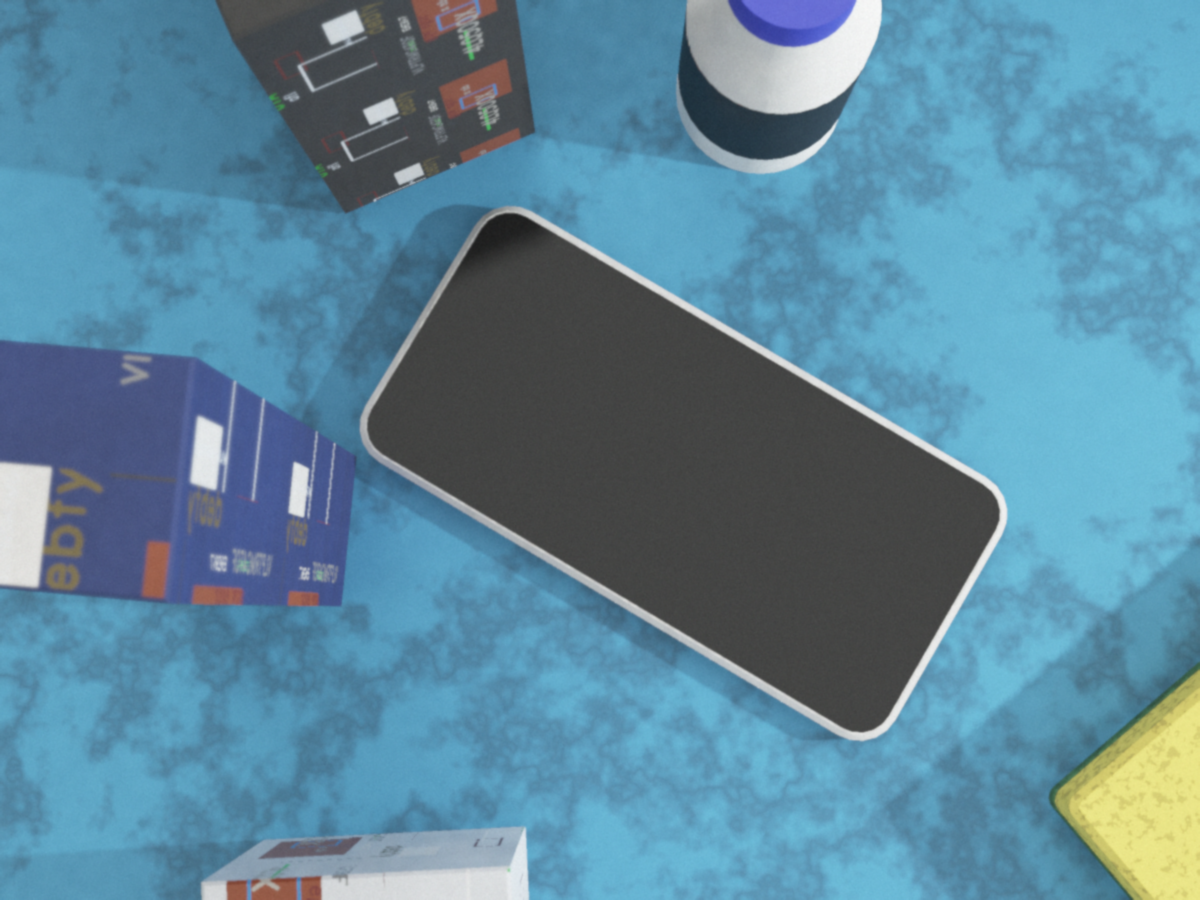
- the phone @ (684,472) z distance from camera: 48cm
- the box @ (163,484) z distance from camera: 29cm
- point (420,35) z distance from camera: 38cm
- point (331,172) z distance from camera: 45cm
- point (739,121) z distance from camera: 45cm
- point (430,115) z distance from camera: 44cm
